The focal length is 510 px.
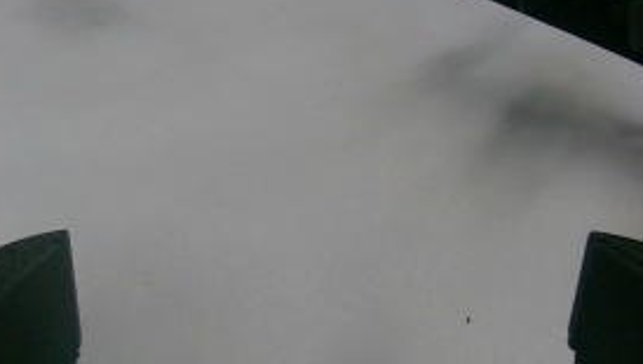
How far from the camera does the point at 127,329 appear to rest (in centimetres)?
16.4

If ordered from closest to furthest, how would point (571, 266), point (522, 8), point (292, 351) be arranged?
point (292, 351) < point (571, 266) < point (522, 8)

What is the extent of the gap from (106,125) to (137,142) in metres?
0.018

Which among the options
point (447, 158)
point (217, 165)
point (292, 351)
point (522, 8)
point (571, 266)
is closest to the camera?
point (292, 351)

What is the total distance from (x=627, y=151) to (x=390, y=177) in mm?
208

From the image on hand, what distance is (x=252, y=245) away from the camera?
209 mm

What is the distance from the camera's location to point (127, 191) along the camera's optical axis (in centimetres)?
21.1

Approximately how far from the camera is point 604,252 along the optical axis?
83 mm

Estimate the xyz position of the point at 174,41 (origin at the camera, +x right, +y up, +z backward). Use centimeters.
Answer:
(-9.2, 8.8, -31.6)

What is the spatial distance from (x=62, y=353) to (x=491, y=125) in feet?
1.047

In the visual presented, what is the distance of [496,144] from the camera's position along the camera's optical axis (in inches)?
13.12

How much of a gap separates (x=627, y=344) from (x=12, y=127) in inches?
9.31

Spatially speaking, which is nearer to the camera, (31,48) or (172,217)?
(172,217)

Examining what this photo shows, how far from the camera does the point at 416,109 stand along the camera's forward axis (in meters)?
0.338

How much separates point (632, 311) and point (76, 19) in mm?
318

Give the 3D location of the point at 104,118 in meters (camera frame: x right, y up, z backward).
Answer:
(-0.106, 0.031, -0.242)

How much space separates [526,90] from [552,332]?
9.29 inches

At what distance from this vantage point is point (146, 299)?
175mm

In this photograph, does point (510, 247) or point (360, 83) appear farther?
point (360, 83)

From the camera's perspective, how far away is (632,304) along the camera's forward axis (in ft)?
0.255

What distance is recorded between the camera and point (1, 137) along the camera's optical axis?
0.697 feet

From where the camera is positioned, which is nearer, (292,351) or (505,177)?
(292,351)

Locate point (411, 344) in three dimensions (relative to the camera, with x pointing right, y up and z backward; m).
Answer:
(0.034, -0.062, -0.196)
